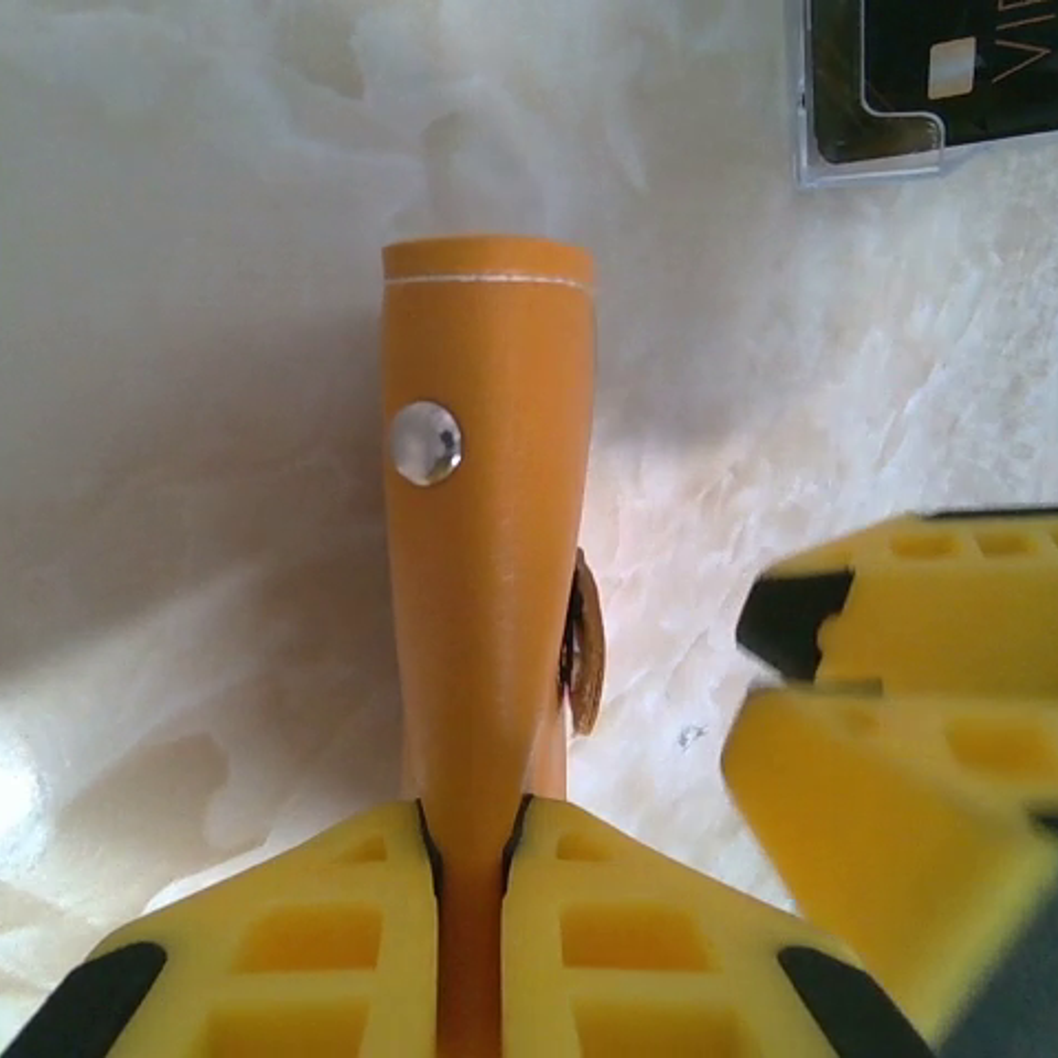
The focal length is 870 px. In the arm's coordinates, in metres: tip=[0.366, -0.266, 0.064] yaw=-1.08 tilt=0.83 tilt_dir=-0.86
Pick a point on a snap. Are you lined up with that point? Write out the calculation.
Snap: at (428, 439)
Spot straight below the gripper: (229, 708)
Gap right in the image ≈ -0.011 m (measured parallel to the ground, though from here the point appears right of the landing spot)
Gap up in the image ≈ 0.048 m
Image right, in the arm's axes = (cos(yaw), sin(yaw)) = (cos(-1.08), sin(-1.08)) = (0.471, -0.882)
Image up, in the arm's axes = (-sin(yaw), cos(yaw)) = (0.882, 0.471)
Move = gap right × image right + gap up × image up = -0.011 × (0.471, -0.882) + 0.048 × (0.882, 0.471) = (0.037, 0.032) m
Goal = tip + move = (0.366, -0.266) + (0.037, 0.032) = (0.403, -0.234) m
Length of the move = √(0.037² + 0.032²) = 0.049 m
Lined up (within 0.02 m)? 0.049 ≥ 0.02, so no
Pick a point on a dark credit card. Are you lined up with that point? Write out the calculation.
Dark credit card: at (920, 67)
Spot straight below the gripper: (229, 708)
Gap right in the image ≈ 0.158 m
Gap up in the image ≈ 0.104 m
Image right, in the arm's axes = (cos(yaw), sin(yaw)) = (cos(-1.08), sin(-1.08)) = (0.471, -0.882)
Image up, in the arm's axes = (-sin(yaw), cos(yaw)) = (0.882, 0.471)
Move = gap right × image right + gap up × image up = 0.158 × (0.471, -0.882) + 0.104 × (0.882, 0.471) = (0.166, -0.090) m
Goal = tip + move = (0.366, -0.266) + (0.166, -0.090) = (0.532, -0.356) m
Length of the move = √(0.166² + (-0.090)²) = 0.189 m
Lined up (within 0.02 m)? 0.189 ≥ 0.02, so no
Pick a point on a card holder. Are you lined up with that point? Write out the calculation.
Card holder: at (481, 510)
Spot straight below the gripper: (229, 708)
Gap right in the image ≈ -0.008 m (measured parallel to the ground, though from here the point appears right of the landing spot)
Gap up in the image ≈ 0.042 m
Image right, in the arm's axes = (cos(yaw), sin(yaw)) = (cos(-1.08), sin(-1.08)) = (0.471, -0.882)
Image up, in the arm's axes = (-sin(yaw), cos(yaw)) = (0.882, 0.471)
Move = gap right × image right + gap up × image up = -0.008 × (0.471, -0.882) + 0.042 × (0.882, 0.471) = (0.033, 0.027) m
Goal = tip + move = (0.366, -0.266) + (0.033, 0.027) = (0.399, -0.239) m
Length of the move = √(0.033² + 0.027²) = 0.043 m
Lined up (within 0.02 m)? 0.043 ≥ 0.02, so no
